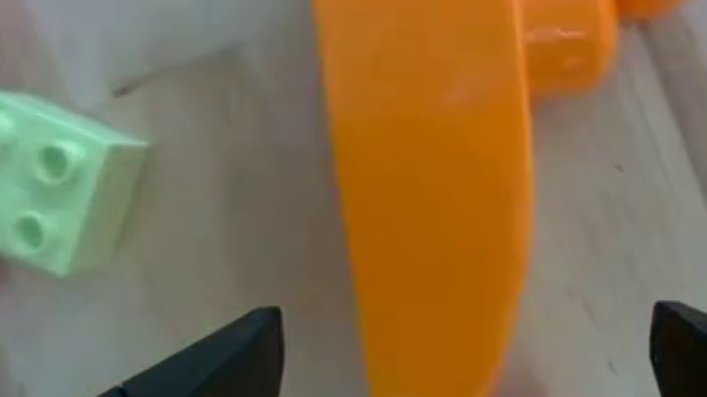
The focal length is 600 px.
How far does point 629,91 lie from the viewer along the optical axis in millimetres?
138

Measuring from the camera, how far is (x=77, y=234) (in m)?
0.137

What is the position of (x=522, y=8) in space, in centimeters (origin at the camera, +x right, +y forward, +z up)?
(3.2, 11.4, 3.6)

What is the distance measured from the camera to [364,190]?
115 millimetres

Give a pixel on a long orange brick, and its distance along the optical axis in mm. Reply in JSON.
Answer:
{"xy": [433, 184], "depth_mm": 114}

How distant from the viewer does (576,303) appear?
0.465 ft

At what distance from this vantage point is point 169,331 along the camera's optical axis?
6.14 inches

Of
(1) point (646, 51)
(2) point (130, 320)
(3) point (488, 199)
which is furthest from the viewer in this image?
(2) point (130, 320)

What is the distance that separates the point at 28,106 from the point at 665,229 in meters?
0.147

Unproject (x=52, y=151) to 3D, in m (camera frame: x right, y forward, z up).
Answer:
(-0.063, 0.137, 0.010)

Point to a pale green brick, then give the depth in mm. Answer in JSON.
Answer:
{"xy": [34, 180], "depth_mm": 137}

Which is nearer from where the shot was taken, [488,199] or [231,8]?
[488,199]

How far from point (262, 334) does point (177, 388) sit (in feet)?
0.069

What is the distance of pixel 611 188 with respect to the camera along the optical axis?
139 mm

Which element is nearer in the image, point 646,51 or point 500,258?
point 500,258

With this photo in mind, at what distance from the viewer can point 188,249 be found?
0.154 metres

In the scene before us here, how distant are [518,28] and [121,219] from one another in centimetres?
10.4

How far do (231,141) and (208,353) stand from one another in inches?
2.92

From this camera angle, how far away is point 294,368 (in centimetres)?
15.2
